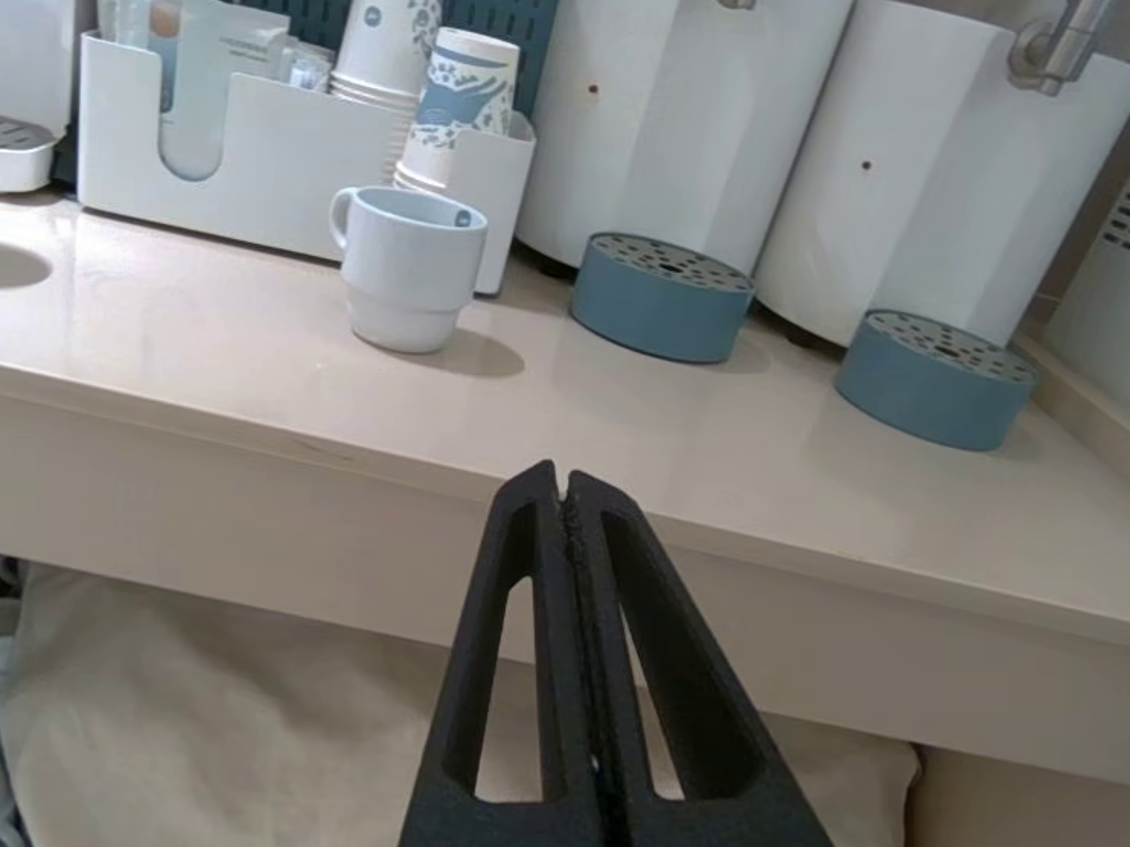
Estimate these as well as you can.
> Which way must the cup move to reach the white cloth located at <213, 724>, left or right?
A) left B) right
A)
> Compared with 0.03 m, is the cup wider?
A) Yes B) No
A)
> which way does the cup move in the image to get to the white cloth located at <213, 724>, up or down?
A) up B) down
B)
